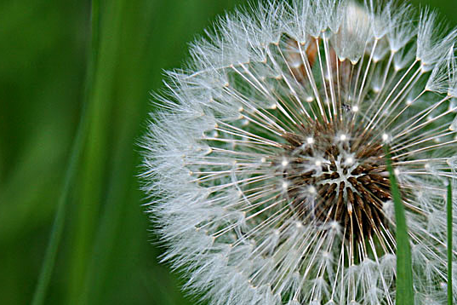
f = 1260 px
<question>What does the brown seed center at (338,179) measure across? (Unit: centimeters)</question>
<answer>Roughly 1.5 centimeters.</answer>
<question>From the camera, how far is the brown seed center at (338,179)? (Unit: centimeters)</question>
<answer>Roughly 13.9 centimeters.</answer>
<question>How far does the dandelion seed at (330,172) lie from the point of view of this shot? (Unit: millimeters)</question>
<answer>Roughly 139 millimeters.</answer>
